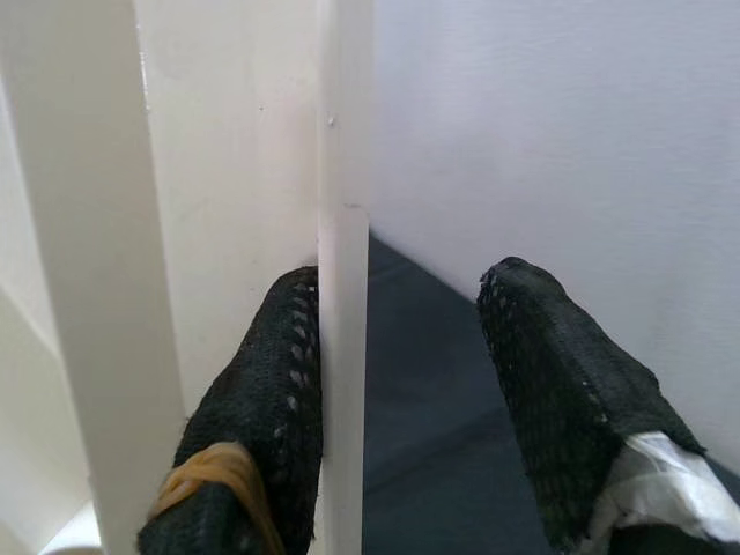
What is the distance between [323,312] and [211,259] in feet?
0.221

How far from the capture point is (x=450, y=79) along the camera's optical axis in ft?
1.228

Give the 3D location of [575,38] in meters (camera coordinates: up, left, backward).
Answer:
(0.144, -0.126, -0.288)

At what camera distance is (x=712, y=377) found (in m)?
0.264

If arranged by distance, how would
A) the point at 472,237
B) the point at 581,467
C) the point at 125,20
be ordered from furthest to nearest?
1. the point at 472,237
2. the point at 125,20
3. the point at 581,467

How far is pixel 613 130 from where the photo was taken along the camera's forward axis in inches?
11.07

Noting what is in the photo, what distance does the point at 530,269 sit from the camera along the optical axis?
84mm

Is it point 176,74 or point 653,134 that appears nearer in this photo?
point 176,74

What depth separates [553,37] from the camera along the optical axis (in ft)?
0.980

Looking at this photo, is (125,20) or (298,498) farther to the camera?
(125,20)

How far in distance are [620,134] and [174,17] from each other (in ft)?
0.841

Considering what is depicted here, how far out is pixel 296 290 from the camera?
80mm

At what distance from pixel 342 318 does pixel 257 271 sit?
0.057 meters

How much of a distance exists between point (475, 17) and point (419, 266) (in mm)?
218

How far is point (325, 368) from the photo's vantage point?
0.251ft

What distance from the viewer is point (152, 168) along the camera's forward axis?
0.130m

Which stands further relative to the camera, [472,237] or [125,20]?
[472,237]

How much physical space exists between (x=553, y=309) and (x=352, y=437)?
1.73 inches

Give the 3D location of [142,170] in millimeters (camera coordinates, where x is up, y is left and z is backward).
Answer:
(28, 64, -130)

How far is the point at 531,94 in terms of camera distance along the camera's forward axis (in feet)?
1.050

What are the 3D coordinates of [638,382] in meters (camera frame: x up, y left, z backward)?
(-0.014, -0.035, -0.061)

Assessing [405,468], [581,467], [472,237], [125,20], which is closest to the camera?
[581,467]
